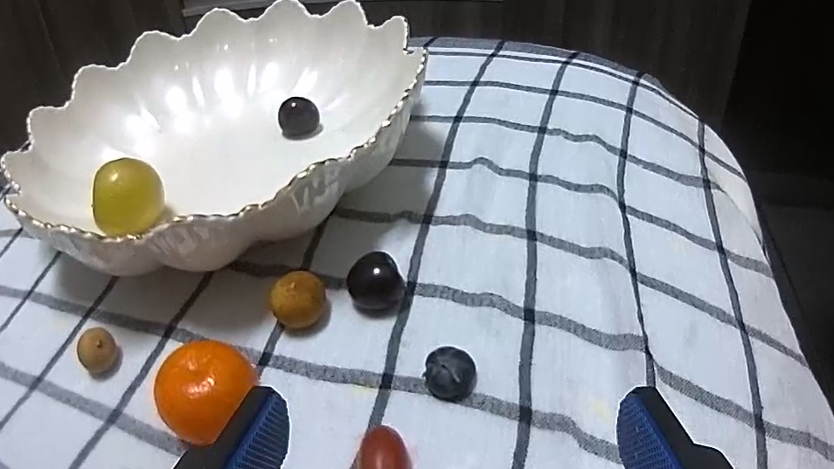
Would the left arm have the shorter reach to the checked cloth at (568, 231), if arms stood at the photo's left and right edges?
no
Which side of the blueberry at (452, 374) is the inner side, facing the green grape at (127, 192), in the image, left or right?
left
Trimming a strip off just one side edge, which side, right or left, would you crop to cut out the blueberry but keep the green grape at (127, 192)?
right
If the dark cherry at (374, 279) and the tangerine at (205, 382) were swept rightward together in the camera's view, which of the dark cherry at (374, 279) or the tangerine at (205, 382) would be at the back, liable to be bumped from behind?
the tangerine
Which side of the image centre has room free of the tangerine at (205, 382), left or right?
right
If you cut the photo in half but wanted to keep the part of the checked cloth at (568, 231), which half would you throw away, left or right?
left
